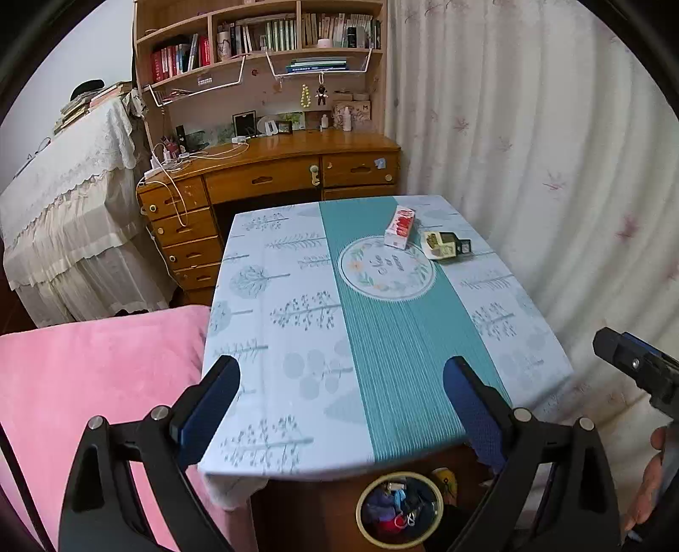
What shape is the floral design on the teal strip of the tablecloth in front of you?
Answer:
The floral design is round.
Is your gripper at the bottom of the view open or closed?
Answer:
It is open
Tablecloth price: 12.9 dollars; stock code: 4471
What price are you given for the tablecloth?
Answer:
The tablecloth costs 12.9 dollars.
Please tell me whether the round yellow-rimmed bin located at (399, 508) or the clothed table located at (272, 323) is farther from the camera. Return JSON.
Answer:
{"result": "round yellow-rimmed bin"}
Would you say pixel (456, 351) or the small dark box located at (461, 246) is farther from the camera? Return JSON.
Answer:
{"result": "small dark box located at (461, 246)"}
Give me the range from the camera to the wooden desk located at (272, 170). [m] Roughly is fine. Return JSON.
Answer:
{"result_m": 0.94}
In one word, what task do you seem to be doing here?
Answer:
Tidying
